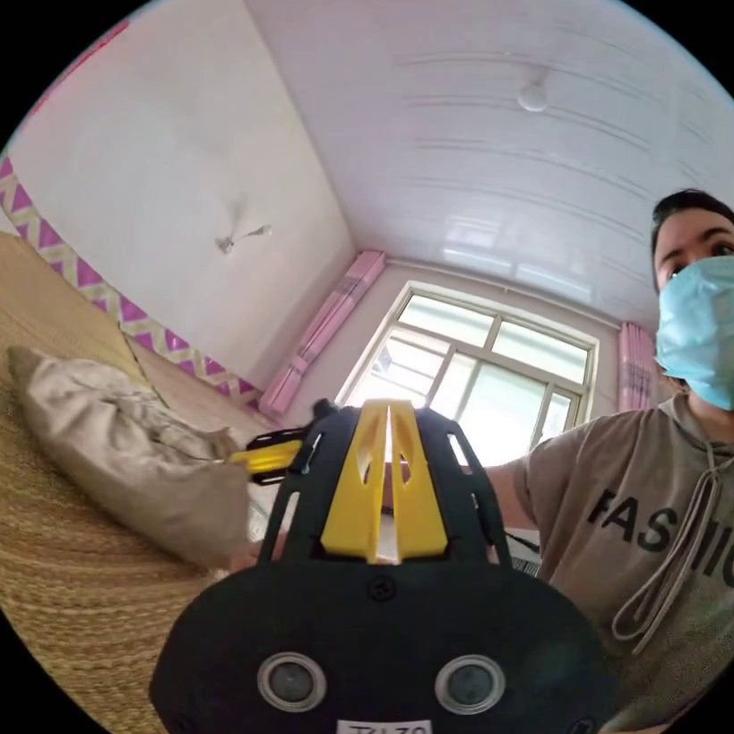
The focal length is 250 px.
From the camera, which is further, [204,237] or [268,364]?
[268,364]

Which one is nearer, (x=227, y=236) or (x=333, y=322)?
(x=227, y=236)

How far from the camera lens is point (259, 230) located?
2103 millimetres

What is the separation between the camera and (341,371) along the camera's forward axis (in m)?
2.795

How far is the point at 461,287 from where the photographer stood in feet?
9.415

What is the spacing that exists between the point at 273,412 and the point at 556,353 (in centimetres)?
326.5

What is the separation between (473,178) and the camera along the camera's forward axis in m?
1.868

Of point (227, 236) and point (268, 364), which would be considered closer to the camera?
point (227, 236)

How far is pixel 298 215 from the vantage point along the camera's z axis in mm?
2448

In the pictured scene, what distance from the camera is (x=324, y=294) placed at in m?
3.223

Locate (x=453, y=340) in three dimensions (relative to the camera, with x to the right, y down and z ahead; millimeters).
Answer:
(961, -315, 2750)

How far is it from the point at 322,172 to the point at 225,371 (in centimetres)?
241.0

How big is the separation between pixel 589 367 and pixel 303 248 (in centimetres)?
344.3

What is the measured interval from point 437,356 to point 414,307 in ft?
2.463

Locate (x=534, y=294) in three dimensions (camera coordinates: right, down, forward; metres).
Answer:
(1.921, -0.897, 2.504)

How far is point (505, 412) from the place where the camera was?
2.267 m

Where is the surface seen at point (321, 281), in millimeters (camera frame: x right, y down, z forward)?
(-580, -1069, 3094)

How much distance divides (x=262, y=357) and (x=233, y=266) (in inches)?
40.81

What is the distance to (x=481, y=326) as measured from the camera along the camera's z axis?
2.762m

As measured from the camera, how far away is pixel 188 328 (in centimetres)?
192.9

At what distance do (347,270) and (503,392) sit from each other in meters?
2.519
